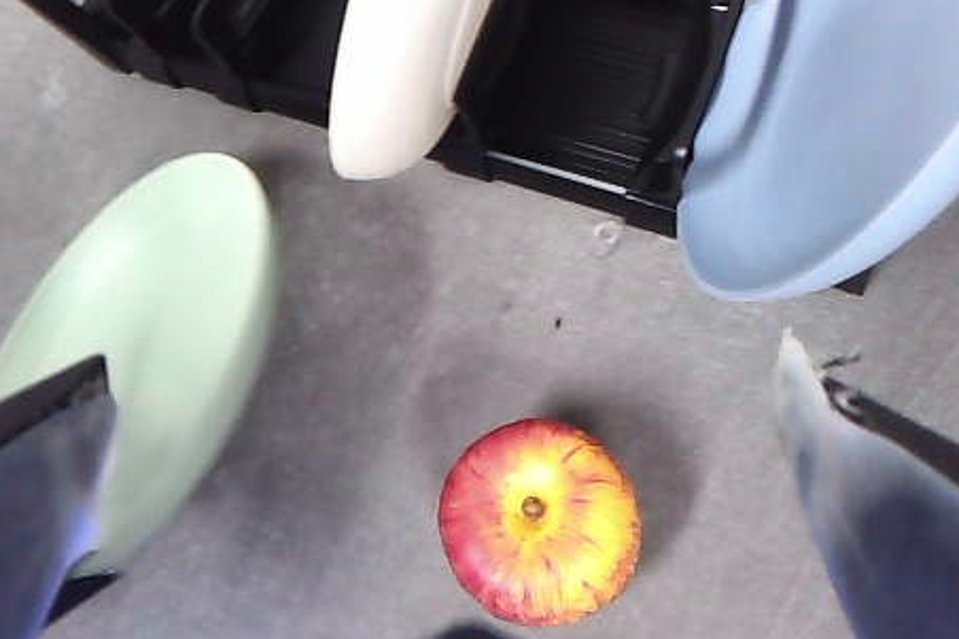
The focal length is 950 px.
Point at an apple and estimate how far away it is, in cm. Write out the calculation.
Pixel: (539, 525)
Opposite edges: (453, 566), (627, 478)
Size in pixels = sqrt((627 - 453)**2 + (566 - 478)**2) = 195 px
Actual size ~ 6.7 cm
Depth = focal length * actual size / size in pixels = 950 * 6.7 / 195 = 32.6 cm
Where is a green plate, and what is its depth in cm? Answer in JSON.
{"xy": [164, 287], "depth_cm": 43.9}
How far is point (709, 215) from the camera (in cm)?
37.5
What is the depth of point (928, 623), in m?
0.100
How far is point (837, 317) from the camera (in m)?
0.383
